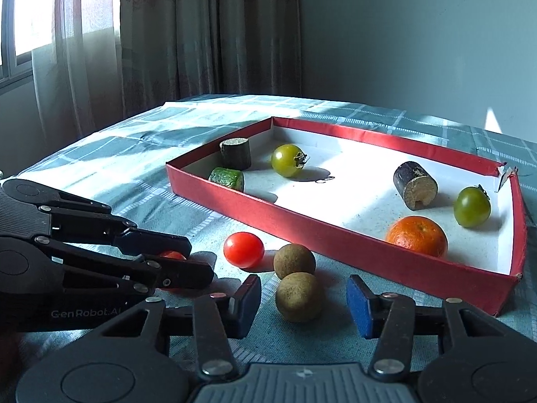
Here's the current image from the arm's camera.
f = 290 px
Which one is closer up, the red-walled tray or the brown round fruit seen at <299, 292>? the brown round fruit
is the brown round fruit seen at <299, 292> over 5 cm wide nope
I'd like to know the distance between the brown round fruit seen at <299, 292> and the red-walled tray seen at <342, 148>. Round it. 25 cm
